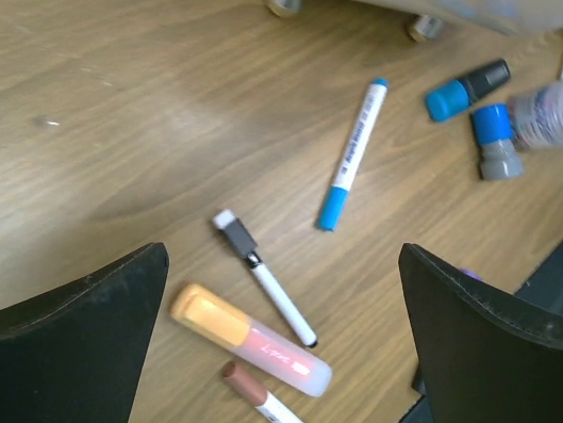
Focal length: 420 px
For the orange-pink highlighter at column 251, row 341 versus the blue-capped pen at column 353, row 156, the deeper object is the blue-capped pen.
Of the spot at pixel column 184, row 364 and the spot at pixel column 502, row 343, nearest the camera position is the spot at pixel column 502, row 343.
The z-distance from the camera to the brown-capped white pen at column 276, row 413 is 27 centimeters.
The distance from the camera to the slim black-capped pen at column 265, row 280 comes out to 27 centimeters.
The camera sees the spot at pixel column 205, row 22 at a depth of 26 centimeters.
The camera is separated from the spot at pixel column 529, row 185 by 40 centimeters.
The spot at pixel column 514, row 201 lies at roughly 39 centimeters from the camera.
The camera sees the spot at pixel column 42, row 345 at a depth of 8 centimeters.
